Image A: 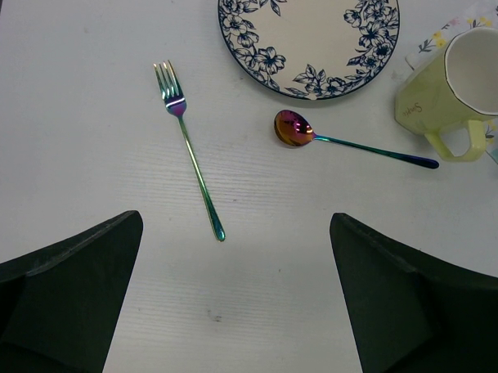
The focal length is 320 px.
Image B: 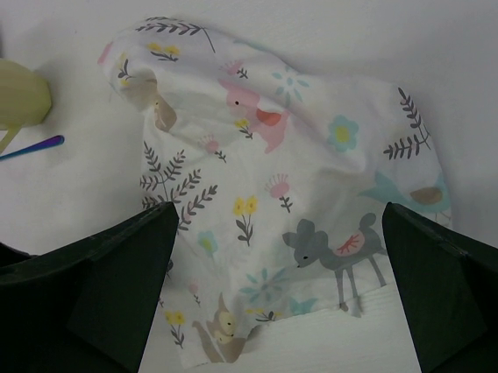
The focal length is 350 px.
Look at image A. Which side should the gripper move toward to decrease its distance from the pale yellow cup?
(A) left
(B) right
(B)
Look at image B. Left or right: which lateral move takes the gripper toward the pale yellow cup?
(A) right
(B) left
(B)
